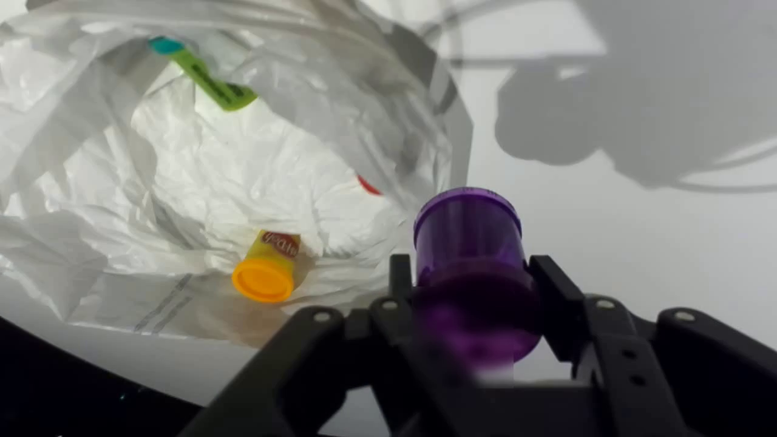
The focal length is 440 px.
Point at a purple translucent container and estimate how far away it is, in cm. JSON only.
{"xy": [476, 304], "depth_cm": 13.8}
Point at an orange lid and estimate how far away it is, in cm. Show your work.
Location: (263, 281)
Edge pixels: (236, 267), (290, 294)
Size in pixels = sqrt((290 - 236)**2 + (294 - 267)**2) = 60 px
True size ~ 5.1 cm
Distance = focal length * true size / size in pixels = 440 * 5.1 / 60 = 37.4 cm
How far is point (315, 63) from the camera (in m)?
0.228
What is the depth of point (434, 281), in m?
0.139
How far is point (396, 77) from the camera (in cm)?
25.5
